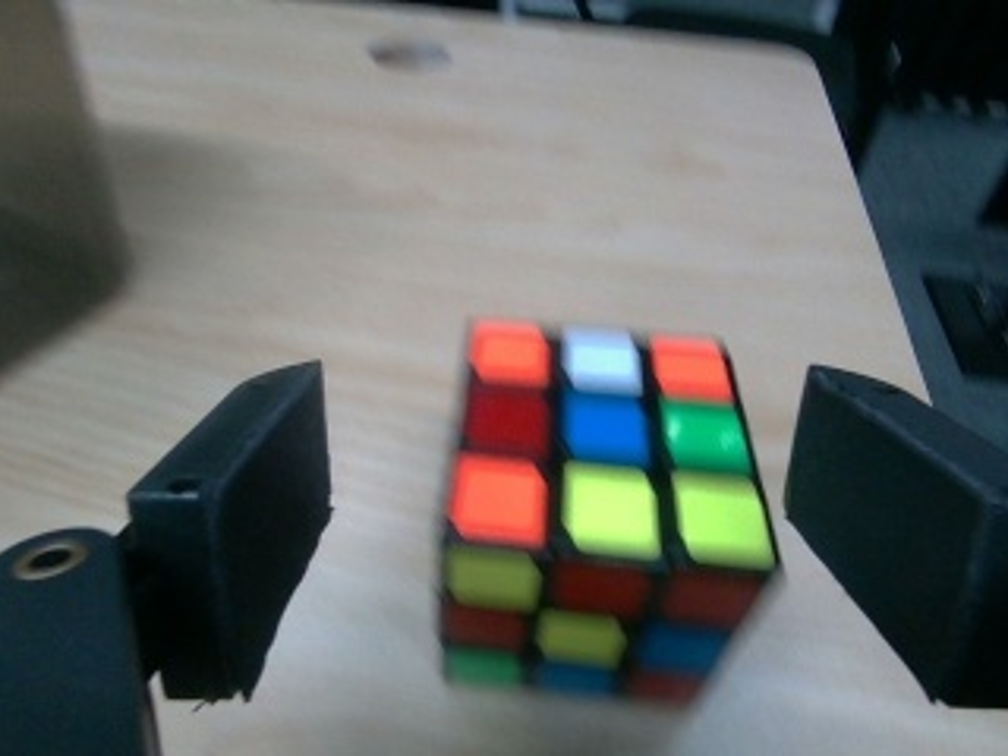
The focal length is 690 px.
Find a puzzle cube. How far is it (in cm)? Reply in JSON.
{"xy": [609, 552], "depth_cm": 10.8}
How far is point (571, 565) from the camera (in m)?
0.109
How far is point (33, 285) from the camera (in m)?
0.224
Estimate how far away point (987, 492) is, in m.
0.066
